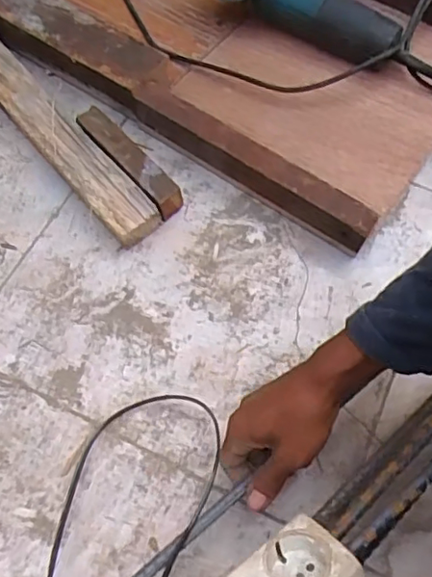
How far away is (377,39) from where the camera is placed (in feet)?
2.307

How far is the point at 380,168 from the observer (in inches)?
26.62

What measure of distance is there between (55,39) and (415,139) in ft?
1.489

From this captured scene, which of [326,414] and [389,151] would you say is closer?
[326,414]

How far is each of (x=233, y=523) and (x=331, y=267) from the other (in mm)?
273

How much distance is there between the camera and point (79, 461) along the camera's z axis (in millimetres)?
541

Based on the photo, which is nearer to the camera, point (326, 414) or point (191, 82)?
point (326, 414)

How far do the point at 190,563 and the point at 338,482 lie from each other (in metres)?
0.145

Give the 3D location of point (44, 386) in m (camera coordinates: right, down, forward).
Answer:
(-0.166, 0.094, 0.572)

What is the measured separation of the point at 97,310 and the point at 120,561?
9.16 inches

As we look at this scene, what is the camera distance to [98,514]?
0.522 meters

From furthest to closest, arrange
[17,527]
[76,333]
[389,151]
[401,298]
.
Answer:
[389,151], [76,333], [17,527], [401,298]

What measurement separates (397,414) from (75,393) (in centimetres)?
30.7

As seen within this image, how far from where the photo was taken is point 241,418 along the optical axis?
1.527 feet

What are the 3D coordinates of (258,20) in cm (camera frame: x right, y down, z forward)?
(5.5, -34.8, 73.9)

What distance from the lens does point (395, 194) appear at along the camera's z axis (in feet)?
2.181

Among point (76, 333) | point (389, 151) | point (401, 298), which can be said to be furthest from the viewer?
point (389, 151)

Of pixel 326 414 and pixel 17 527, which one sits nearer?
pixel 326 414

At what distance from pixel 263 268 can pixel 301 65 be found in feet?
0.961

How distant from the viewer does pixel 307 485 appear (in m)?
0.531

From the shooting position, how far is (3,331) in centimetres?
59.6

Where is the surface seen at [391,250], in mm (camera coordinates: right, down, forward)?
(191, -42, 637)

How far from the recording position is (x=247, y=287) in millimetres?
618
